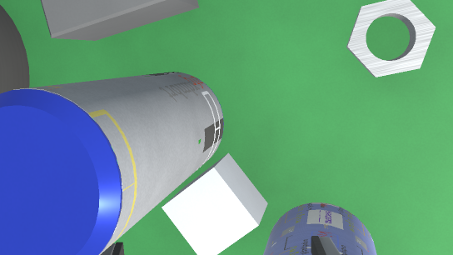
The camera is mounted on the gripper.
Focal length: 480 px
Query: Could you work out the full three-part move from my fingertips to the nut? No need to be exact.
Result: Right by 86 millimeters, up by 66 millimeters and forward by 68 millimeters
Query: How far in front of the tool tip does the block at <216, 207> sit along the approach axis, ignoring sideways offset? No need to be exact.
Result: Approx. 60 millimeters
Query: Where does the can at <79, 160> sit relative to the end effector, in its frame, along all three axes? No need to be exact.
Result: Left by 36 millimeters, up by 41 millimeters and back by 27 millimeters
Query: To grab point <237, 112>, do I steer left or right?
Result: Right
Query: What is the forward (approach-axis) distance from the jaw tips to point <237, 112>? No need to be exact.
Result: Approx. 97 millimeters
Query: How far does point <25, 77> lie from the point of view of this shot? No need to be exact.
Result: Approx. 272 millimeters
